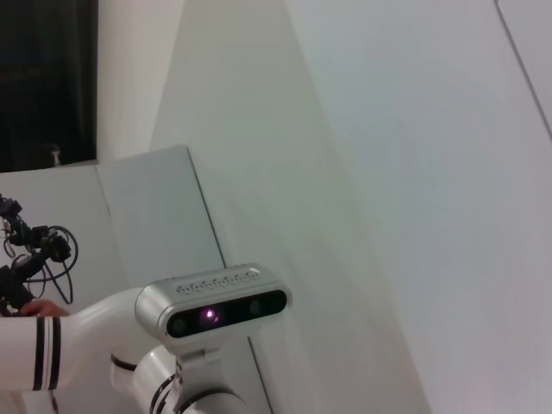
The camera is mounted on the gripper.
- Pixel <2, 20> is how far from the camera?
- Pixel <2, 20> is at a depth of 381 centimetres.
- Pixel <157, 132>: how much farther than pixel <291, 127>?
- Relative to the camera, pixel <157, 132> is deeper than pixel <291, 127> by 120 centimetres.
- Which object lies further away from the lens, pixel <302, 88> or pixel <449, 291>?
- Given pixel <302, 88> and pixel <449, 291>, the farther one from the lens is pixel <302, 88>.
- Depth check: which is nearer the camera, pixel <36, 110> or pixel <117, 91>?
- Of pixel <36, 110> and pixel <117, 91>, nearest the camera position is pixel <117, 91>.
